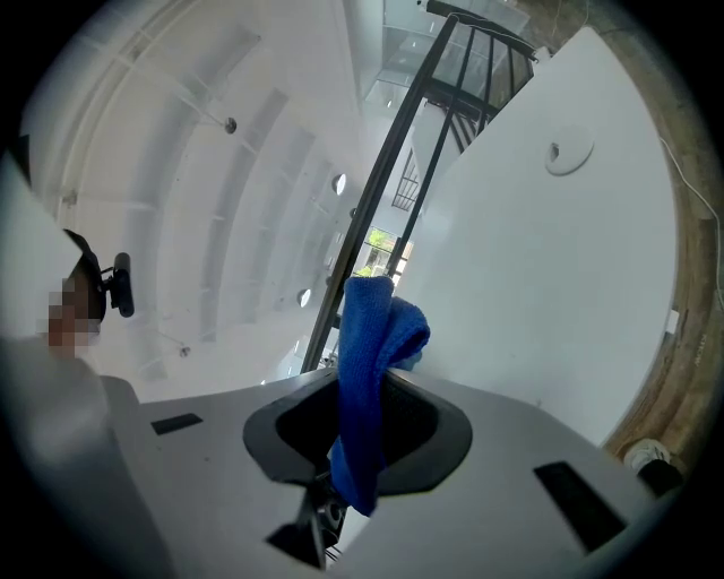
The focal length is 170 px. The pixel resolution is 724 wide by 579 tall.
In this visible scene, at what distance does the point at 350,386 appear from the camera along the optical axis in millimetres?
90

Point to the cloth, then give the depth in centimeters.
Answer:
[368,363], 9.3 centimeters

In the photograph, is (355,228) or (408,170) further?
(408,170)

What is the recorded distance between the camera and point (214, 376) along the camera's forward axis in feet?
9.52

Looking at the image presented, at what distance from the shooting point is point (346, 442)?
0.09 m

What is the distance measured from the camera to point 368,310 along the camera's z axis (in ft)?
0.32

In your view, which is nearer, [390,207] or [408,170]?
[408,170]

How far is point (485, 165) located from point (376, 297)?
0.33 metres

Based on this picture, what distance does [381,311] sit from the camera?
0.10 meters

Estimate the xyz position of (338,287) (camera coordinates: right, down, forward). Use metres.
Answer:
(-0.110, 0.001, 0.795)

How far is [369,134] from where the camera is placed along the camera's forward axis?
3243 millimetres

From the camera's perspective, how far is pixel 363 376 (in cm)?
9.1

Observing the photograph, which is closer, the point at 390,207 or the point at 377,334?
the point at 377,334

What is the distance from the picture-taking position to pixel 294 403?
6.5 cm

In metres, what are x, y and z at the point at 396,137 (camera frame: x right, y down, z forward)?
(0.161, -0.709, 0.647)

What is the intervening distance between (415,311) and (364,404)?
0.209 ft

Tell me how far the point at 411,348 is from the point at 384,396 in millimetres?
34
